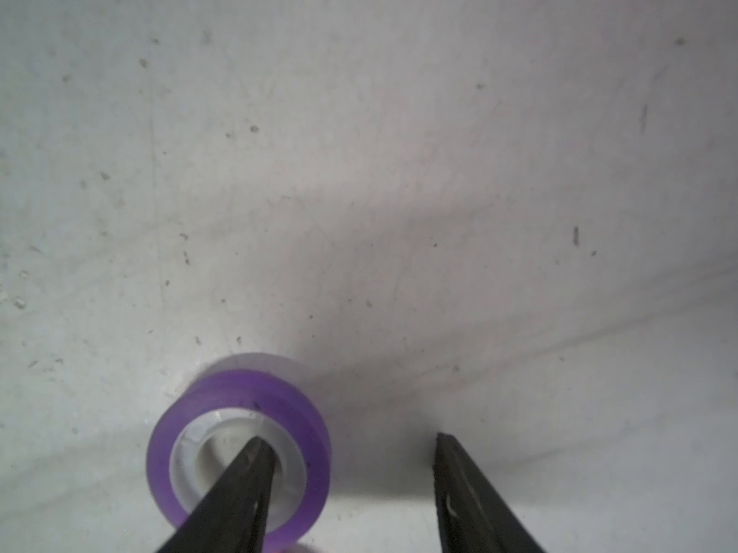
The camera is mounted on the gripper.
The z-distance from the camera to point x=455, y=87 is 79mm.
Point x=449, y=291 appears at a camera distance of 88mm.
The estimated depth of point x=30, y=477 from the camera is 90mm.
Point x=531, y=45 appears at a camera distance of 79mm.
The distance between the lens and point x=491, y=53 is 78mm.
